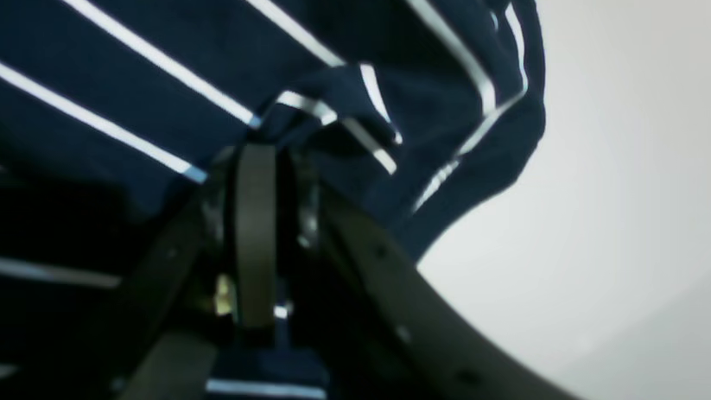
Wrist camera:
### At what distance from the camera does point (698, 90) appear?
9.3 inches.

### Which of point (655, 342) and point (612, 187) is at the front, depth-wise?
Point (612, 187).

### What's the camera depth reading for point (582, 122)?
8.4 inches.

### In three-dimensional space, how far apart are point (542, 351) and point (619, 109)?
4.5 inches.

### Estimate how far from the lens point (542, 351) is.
9.0 inches.

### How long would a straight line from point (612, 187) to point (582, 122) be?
1.5 inches.

